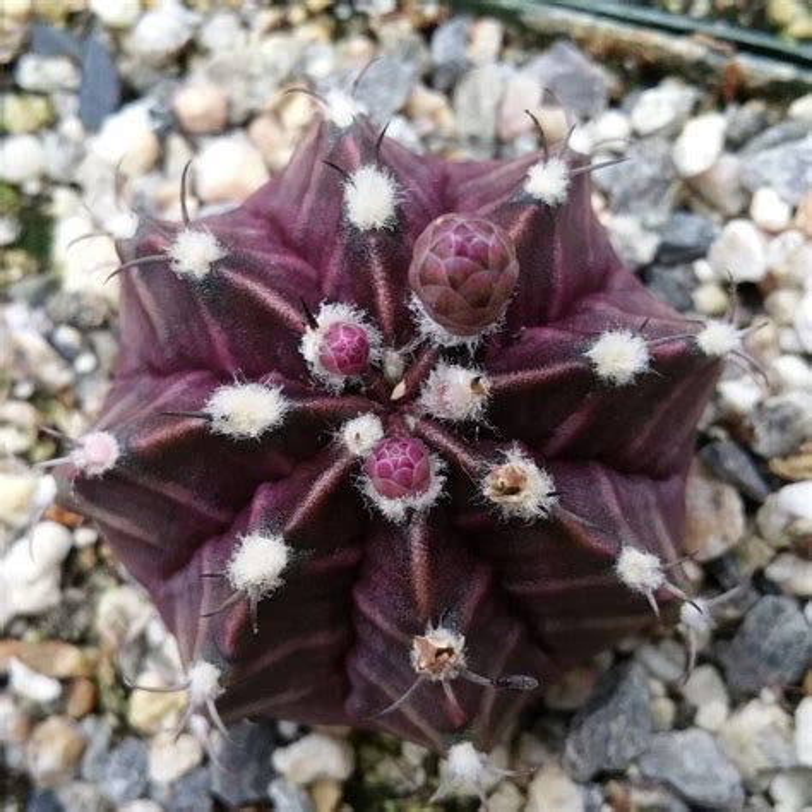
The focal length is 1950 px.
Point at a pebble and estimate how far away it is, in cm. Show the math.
Location: (610, 725)
Edge pixels: (578, 780), (641, 668)
Apparent size = sqrt((641 - 578)^2 + (780 - 668)^2) = 129 px
True size ≈ 1.2 cm
Distance from the camera = focal length * true size / apparent size = 1950 * 1.2 / 129 = 18.1 cm
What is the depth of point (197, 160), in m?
0.217
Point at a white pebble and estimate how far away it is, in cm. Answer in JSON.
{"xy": [316, 759], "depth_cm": 19.2}
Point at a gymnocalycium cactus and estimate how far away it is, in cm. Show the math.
Location: (396, 435)
Edge pixels: (113, 549), (720, 322)
Apparent size = sqrt((720 - 113)^2 + (549 - 322)^2) = 648 px
True size ≈ 5.3 cm
Distance from the camera = focal length * true size / apparent size = 1950 * 5.3 / 648 = 15.9 cm
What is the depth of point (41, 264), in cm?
21.7
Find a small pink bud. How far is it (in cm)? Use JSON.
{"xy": [463, 273], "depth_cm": 13.9}
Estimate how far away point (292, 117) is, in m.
0.219
